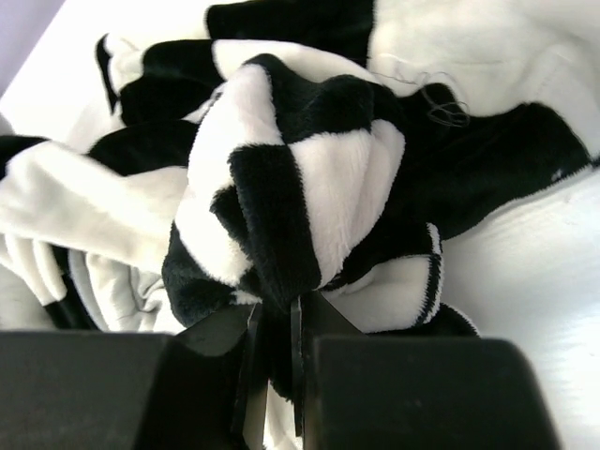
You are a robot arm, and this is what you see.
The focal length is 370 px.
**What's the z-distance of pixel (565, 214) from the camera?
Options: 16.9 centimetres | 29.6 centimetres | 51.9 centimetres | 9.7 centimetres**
16.9 centimetres

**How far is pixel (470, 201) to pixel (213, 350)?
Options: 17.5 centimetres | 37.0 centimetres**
17.5 centimetres

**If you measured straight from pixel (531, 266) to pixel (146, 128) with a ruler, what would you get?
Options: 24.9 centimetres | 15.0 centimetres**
24.9 centimetres

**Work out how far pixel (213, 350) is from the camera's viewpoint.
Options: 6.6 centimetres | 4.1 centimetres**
6.6 centimetres

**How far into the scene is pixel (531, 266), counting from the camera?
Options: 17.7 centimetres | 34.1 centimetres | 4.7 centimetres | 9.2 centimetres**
17.7 centimetres

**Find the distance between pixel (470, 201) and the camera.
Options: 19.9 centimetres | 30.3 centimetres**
19.9 centimetres

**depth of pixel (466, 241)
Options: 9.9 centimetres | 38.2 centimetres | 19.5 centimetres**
19.5 centimetres

